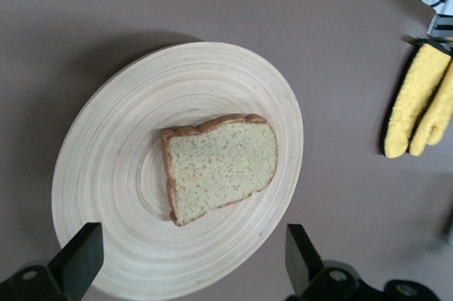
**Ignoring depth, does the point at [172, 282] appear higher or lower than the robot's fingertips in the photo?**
lower

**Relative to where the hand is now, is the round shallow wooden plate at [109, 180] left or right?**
left

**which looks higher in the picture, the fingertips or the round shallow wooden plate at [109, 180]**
the round shallow wooden plate at [109, 180]

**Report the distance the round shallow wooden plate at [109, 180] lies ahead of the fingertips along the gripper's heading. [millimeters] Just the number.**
144

